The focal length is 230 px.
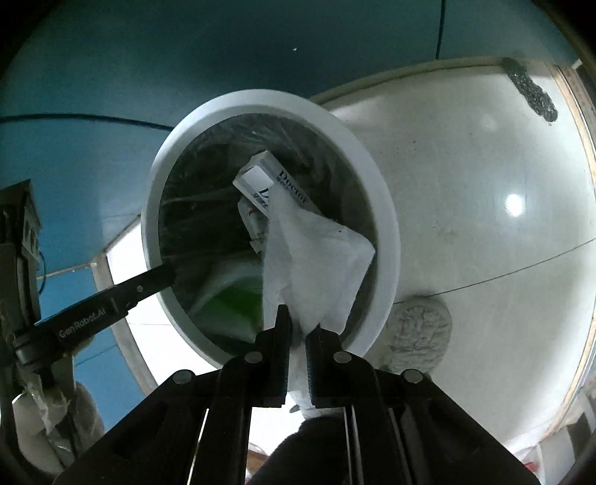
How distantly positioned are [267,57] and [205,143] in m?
0.11

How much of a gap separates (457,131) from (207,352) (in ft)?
1.48

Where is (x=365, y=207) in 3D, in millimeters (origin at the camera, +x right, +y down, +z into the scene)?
(38, -25, 121)

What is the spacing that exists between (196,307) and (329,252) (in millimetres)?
175

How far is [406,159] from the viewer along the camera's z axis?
304 millimetres

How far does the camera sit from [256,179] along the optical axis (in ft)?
0.76

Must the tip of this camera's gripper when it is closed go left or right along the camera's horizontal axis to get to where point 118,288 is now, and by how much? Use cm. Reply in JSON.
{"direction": "left", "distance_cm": 12.0}

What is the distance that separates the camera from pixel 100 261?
2.658 ft

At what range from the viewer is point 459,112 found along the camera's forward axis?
0.24 meters

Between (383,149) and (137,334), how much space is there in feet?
3.74

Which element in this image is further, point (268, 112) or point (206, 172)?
point (206, 172)

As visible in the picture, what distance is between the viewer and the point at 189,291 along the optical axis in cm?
23.9

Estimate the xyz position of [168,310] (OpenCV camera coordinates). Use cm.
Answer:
(-13.7, 6.0, 21.3)

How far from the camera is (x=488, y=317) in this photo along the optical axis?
0.29 meters

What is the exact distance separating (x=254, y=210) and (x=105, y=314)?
214 mm

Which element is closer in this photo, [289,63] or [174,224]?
[289,63]

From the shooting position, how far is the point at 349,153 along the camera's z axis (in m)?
0.11

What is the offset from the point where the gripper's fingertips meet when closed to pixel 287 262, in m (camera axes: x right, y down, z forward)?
(-0.007, -0.032, 0.006)

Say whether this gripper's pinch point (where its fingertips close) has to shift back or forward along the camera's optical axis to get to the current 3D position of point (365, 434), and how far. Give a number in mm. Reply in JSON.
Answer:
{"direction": "back", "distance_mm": 85}

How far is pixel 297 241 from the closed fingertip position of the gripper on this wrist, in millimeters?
45

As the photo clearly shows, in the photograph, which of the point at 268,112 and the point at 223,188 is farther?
the point at 223,188

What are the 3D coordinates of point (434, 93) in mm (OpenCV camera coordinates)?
(222, -259, 251)

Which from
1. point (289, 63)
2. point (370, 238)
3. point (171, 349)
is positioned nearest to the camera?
point (370, 238)

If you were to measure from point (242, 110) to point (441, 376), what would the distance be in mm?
519

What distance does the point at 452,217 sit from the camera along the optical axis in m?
0.29

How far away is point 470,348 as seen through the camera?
31.2 cm

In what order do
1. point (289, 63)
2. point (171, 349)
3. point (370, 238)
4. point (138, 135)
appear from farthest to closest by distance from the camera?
1. point (171, 349)
2. point (138, 135)
3. point (289, 63)
4. point (370, 238)
